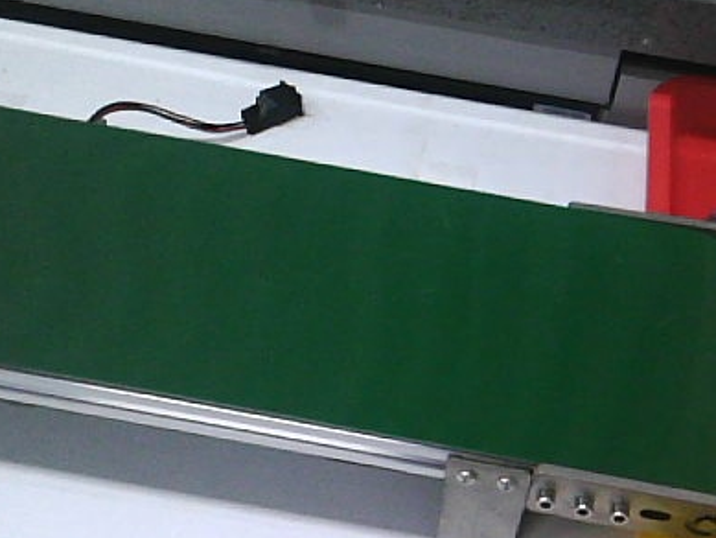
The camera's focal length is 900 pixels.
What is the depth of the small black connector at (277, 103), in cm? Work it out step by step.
Actual size ≈ 3.8 cm
Edge pixels: (243, 119), (299, 94)
Size in the image = sqrt((299 - 243)^2 + (119 - 94)^2) = 61 px
Distance from the camera = focal length * actual size / size in the image = 900 * 3.8 / 61 = 56.1 cm
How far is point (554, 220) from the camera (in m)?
0.425
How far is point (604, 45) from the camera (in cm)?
55.3
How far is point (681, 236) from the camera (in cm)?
42.5
